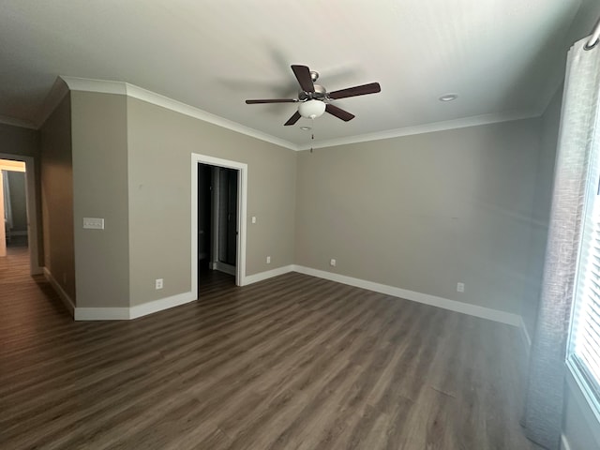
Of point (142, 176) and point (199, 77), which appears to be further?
point (142, 176)

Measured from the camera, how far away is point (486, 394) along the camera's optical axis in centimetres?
200

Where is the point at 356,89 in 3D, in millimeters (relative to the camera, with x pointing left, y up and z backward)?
(-473, 1130, -2055)

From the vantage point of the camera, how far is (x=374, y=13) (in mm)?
1644

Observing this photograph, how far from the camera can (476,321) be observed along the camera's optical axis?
3.31 m

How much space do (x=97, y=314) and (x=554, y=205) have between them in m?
4.43

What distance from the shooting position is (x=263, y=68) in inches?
91.9

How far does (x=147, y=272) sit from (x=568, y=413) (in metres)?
3.95

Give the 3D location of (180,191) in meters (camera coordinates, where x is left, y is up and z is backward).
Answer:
(1.65, 0.46, -3.40)

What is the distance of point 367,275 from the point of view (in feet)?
14.5

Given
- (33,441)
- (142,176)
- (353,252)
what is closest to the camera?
(33,441)

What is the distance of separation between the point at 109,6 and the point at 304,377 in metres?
3.11

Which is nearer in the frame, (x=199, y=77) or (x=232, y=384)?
(x=232, y=384)

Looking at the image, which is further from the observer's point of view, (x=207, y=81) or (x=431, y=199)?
(x=431, y=199)

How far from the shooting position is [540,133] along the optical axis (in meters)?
3.01

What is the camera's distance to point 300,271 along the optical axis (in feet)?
17.6

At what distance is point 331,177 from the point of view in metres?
4.80

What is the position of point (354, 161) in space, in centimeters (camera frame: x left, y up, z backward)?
(-100, 116, -450)

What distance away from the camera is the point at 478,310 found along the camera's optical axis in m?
3.43

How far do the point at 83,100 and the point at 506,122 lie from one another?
16.9 ft

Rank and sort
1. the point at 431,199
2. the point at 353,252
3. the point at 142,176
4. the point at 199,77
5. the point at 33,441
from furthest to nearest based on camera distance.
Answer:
1. the point at 353,252
2. the point at 431,199
3. the point at 142,176
4. the point at 199,77
5. the point at 33,441

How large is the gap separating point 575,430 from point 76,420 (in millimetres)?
2989

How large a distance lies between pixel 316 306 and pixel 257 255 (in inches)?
62.3
